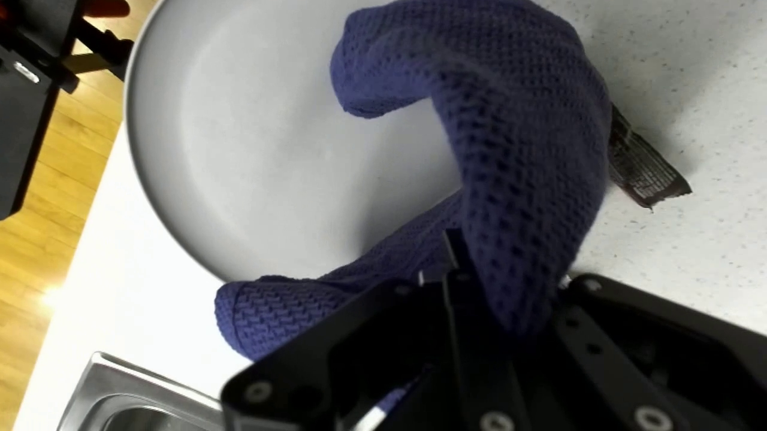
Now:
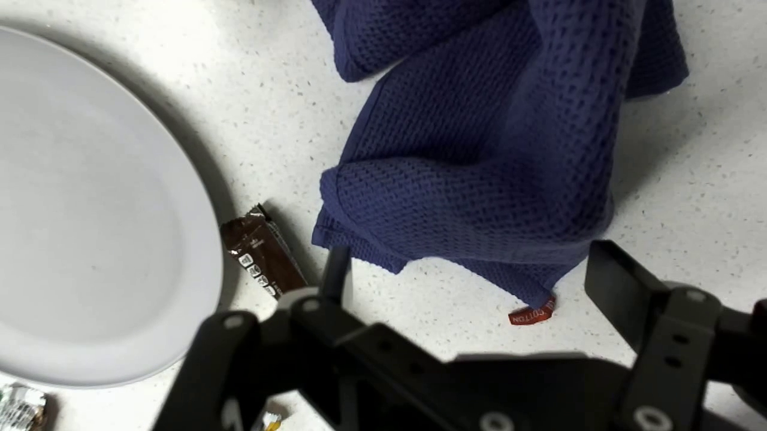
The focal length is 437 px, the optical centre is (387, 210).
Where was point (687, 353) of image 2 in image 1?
on the gripper
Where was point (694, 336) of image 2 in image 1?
on the gripper
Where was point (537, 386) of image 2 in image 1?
on the gripper
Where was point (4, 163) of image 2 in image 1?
[284, 93]
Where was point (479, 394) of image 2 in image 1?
on the gripper
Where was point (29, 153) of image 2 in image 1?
[306, 73]
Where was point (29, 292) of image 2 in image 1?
[321, 226]
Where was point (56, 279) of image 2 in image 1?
[345, 204]
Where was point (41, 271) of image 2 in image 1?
[330, 199]
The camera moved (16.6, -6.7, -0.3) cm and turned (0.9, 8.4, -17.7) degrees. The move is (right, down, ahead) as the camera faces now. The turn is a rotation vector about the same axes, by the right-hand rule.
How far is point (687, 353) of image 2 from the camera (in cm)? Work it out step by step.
Match in image 1: it moves with the camera, so can't triangulate
Depth by eye: about 8.5 cm
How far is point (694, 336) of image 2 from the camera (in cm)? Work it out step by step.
Match in image 1: it moves with the camera, so can't triangulate
Depth by eye: about 9.1 cm
